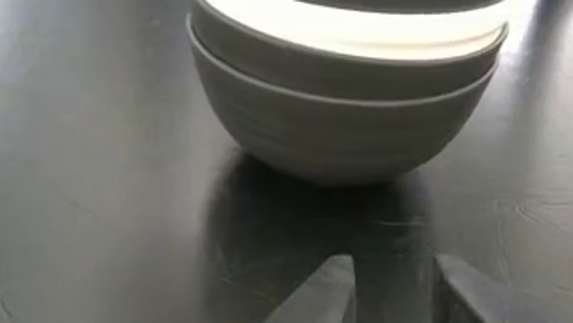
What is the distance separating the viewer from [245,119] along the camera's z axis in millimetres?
253

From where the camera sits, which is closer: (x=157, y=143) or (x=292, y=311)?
(x=292, y=311)

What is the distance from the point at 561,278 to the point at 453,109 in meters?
0.097

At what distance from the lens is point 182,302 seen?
0.783 ft

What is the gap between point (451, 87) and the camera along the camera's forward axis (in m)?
0.230

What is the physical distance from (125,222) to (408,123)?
13.7 cm

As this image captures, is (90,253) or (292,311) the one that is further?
(90,253)

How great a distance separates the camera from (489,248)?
0.892 feet

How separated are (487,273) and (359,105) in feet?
0.336

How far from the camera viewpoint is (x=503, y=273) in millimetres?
259

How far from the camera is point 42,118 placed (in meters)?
0.341

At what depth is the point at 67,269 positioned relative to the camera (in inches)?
9.87

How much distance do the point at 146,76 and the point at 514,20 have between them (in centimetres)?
32.1

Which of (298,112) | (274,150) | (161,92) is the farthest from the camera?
(161,92)

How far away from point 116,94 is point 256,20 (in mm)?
174

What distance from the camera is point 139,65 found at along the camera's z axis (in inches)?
15.59

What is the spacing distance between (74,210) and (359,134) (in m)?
0.139

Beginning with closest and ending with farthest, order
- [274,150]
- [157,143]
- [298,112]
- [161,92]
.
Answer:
1. [298,112]
2. [274,150]
3. [157,143]
4. [161,92]

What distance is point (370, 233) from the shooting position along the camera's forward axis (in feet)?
0.908

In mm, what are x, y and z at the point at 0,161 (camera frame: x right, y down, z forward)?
(-143, 0, 308)

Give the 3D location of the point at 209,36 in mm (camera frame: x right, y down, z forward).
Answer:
(-30, -50, 241)

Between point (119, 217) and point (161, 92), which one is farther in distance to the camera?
point (161, 92)

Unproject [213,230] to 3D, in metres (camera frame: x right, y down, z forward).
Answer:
(-0.033, 0.032, 0.274)
